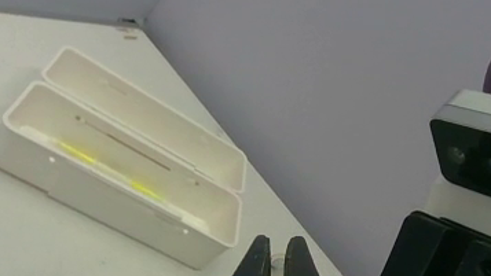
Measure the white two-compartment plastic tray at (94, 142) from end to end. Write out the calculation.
True span ≈ 27.4 cm
Edge pixels: (19, 99), (238, 224)
Span in pixels = sqrt((238 - 19)^2 + (224 - 99)^2) = 252 px
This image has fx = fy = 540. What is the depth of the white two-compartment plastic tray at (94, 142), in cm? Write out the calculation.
Depth = focal length * true span / span in pixels = 540 * 27.4 / 252 = 58.7 cm
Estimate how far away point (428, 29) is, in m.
0.757
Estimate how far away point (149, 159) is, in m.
0.636
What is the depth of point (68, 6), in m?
0.844
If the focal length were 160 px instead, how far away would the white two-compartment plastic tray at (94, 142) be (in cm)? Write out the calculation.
Depth = focal length * true span / span in pixels = 160 * 27.4 / 252 = 17.4 cm
